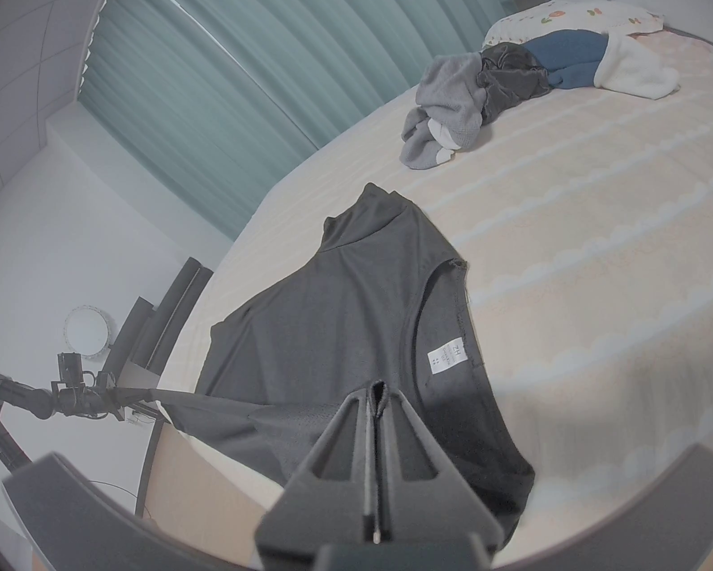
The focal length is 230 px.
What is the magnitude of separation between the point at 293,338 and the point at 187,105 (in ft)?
7.412

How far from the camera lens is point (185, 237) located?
7.239 ft

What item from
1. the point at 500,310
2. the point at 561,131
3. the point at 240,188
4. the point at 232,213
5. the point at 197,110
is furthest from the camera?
the point at 232,213

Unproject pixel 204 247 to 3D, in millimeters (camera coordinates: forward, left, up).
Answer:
(2399, 1774, 420)

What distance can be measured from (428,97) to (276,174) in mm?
1810

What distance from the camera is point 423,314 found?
20.7cm

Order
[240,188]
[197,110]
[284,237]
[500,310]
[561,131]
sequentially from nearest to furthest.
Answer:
[500,310] → [561,131] → [284,237] → [197,110] → [240,188]

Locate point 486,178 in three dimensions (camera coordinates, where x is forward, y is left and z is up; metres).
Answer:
(0.249, -0.164, 0.134)

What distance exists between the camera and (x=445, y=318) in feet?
0.624

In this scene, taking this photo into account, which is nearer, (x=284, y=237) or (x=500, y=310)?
(x=500, y=310)

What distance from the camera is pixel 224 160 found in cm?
176.5

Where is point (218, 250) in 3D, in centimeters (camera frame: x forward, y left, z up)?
(254.7, 166.1, 40.2)

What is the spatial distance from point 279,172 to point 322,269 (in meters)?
1.798

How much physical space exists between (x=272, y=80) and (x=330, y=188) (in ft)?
4.341

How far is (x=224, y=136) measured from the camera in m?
1.571

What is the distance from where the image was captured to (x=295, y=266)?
18.41 inches

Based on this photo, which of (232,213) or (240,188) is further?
(232,213)

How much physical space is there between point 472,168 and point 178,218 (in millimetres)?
2911

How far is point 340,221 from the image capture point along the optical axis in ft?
1.338

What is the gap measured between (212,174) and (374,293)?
2.434 meters

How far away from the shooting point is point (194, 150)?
1.699 metres

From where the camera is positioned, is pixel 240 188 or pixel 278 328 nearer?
pixel 278 328

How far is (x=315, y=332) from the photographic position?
0.295m
